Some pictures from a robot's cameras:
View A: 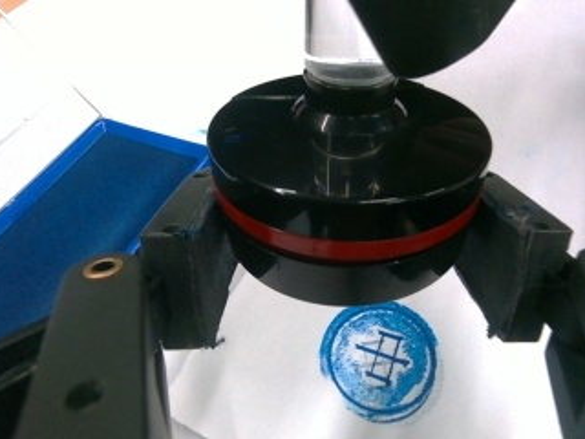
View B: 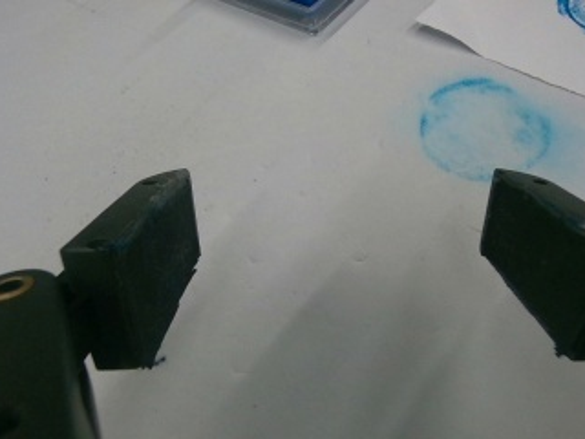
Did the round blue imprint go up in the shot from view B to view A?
no

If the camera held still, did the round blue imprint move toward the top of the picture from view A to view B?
yes

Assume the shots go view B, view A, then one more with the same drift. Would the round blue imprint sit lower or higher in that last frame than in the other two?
lower

